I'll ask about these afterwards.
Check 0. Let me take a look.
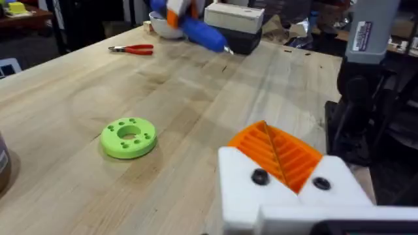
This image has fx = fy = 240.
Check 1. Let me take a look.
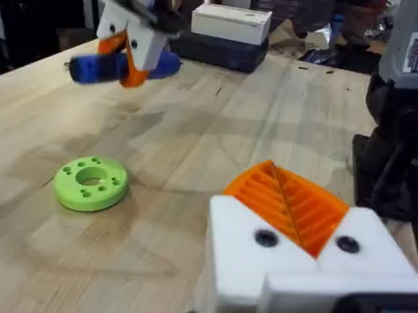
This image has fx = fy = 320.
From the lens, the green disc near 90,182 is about 16 inches away.
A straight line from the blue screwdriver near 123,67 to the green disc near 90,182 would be 6 inches long.
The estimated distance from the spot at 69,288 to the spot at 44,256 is 2 inches.
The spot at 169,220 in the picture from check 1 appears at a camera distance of 15 inches.
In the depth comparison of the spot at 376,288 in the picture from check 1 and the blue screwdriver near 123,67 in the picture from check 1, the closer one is the spot at 376,288 in the picture from check 1.
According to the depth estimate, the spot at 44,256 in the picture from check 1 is 12 inches from the camera.
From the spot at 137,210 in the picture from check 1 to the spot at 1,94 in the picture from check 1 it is 16 inches.
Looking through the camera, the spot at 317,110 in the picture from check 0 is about 22 inches away.
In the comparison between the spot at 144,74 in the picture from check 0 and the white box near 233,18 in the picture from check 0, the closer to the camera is the spot at 144,74 in the picture from check 0.
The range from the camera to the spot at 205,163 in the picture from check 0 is 15 inches.
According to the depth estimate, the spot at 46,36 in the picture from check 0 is 117 inches from the camera.
